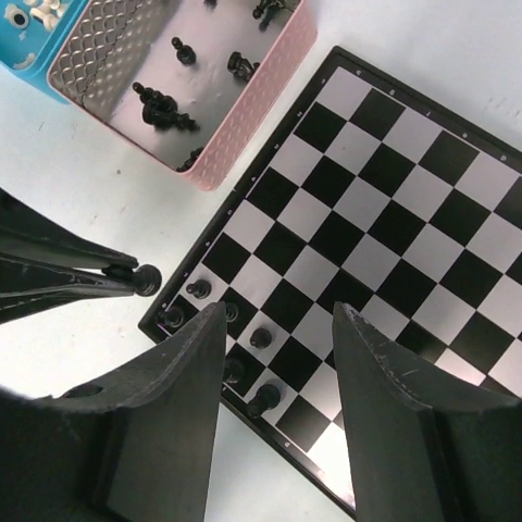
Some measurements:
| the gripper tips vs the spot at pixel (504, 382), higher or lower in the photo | higher |
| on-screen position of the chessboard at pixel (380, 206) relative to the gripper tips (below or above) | above |
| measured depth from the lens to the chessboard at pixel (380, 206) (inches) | 12.5 |
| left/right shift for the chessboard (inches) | right 2.9 |
